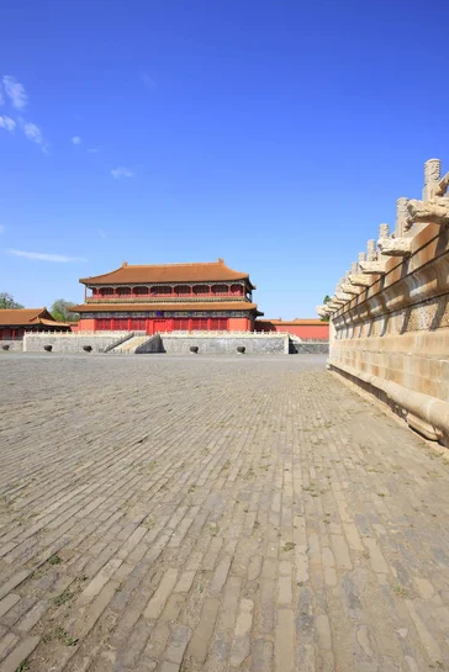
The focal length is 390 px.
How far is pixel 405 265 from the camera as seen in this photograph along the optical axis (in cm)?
672

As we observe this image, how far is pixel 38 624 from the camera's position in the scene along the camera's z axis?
6.91ft

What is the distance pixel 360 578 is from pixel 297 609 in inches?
20.7

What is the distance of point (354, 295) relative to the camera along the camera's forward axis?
12300 millimetres

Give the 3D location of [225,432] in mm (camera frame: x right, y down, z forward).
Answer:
(13, 1571, 6421)

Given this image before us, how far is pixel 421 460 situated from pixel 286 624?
351cm

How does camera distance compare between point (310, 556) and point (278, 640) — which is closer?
point (278, 640)

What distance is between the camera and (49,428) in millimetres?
6507

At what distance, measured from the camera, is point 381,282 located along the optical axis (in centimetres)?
856

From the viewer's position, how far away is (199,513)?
136 inches

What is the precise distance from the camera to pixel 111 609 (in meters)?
2.23

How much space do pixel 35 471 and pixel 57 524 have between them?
4.73 feet

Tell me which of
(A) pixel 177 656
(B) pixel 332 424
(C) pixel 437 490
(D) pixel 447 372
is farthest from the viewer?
(B) pixel 332 424

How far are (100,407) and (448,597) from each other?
7369mm

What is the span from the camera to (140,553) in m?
2.80

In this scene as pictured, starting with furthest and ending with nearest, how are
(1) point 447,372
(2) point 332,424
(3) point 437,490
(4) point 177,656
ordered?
(2) point 332,424
(1) point 447,372
(3) point 437,490
(4) point 177,656

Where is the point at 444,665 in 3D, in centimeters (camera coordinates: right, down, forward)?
(104, 155, 184)

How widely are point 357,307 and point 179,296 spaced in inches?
1451

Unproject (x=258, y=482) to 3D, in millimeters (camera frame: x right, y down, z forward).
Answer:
(362, 1561, 4179)

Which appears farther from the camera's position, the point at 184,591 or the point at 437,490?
the point at 437,490

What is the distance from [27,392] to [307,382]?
351 inches

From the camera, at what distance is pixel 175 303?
46330 millimetres

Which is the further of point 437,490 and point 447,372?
point 447,372
